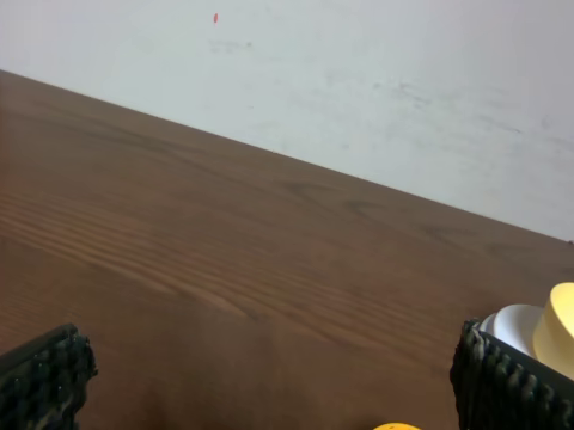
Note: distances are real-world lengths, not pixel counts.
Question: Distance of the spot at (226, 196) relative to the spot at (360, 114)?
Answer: 24.0 cm.

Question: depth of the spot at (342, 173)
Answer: 60.7 cm.

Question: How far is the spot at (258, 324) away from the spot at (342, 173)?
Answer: 35.1 cm.

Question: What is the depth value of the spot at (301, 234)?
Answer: 43.5 cm.

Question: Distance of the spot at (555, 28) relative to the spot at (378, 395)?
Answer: 49.0 cm.

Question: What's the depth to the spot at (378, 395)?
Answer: 28.5 cm.

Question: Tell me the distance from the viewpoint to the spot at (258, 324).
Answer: 31.0 cm.

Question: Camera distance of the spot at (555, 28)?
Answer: 48.2 cm.

